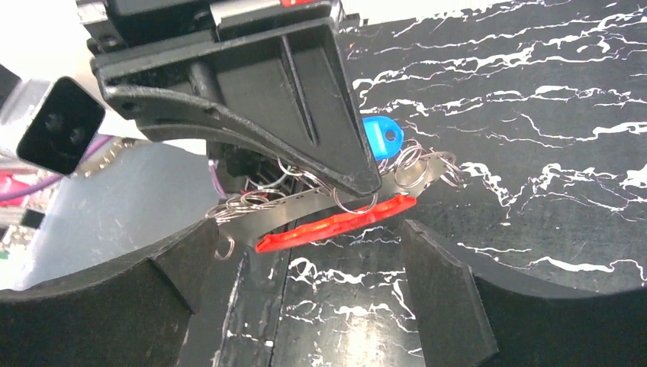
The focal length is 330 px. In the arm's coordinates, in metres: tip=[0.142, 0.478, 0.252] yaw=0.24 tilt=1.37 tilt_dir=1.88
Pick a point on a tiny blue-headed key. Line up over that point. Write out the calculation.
Tiny blue-headed key: pixel (384, 134)
Spot straight below the gripper: (386, 300)
Offset right in the picture ≈ 0.039 m
Offset up in the picture ≈ 0.045 m
Picture right, in the arm's axes = (cos(yaw), sin(yaw)) = (cos(0.24), sin(0.24)) = (0.971, 0.238)
Picture up, in the arm's axes = (-sin(yaw), cos(yaw)) = (-0.238, 0.971)
Move = offset right × picture right + offset up × picture up = 0.039 × (0.971, 0.238) + 0.045 × (-0.238, 0.971) = (0.027, 0.053) m
Goal = tip + move = (0.142, 0.478) + (0.027, 0.053) = (0.169, 0.531) m
Distance to move = √(0.027² + 0.053²) = 0.059 m
Lined up already (within 0.02 m)? 0.059 ≥ 0.02, so no
